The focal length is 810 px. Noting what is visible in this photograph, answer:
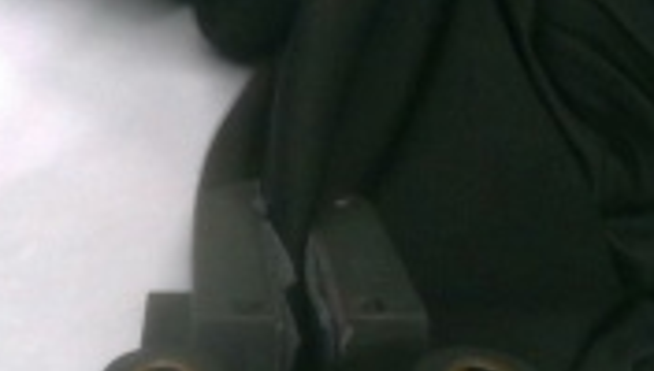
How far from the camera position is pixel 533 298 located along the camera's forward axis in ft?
0.524

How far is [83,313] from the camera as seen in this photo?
0.144 m

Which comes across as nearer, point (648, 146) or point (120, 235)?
point (120, 235)

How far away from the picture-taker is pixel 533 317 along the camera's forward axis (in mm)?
157

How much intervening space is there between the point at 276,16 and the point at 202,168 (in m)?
0.035

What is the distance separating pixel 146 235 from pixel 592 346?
3.43 inches

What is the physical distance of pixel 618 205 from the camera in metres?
0.181

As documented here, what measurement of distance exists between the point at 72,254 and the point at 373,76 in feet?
0.226

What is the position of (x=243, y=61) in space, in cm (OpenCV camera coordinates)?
(-1.9, -2.8, 17.9)

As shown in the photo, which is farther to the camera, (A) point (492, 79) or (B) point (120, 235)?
(A) point (492, 79)

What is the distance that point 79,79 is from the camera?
0.166 m

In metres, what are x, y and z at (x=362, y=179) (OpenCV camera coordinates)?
(0.006, -0.001, 0.149)

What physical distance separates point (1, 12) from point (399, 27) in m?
0.085

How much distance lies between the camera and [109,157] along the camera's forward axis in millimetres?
160

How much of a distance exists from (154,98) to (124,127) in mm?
10

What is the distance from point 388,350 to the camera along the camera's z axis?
80 mm

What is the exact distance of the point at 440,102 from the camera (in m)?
0.174

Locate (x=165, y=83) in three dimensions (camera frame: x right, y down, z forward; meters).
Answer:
(-0.035, -0.022, 0.172)

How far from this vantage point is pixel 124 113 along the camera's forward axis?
166 millimetres

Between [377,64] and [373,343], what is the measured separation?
0.312ft
